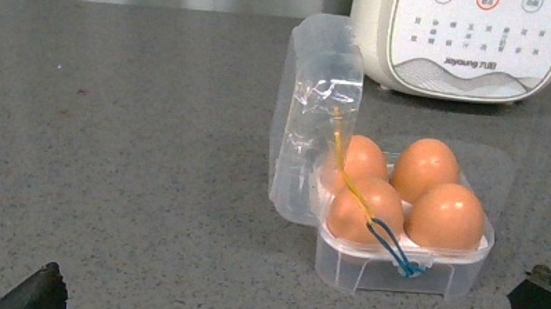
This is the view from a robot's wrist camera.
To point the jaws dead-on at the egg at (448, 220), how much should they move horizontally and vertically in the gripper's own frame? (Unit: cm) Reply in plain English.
It's 10.5 centimetres to the right and 10.4 centimetres down.
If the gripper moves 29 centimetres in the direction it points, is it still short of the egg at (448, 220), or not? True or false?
false
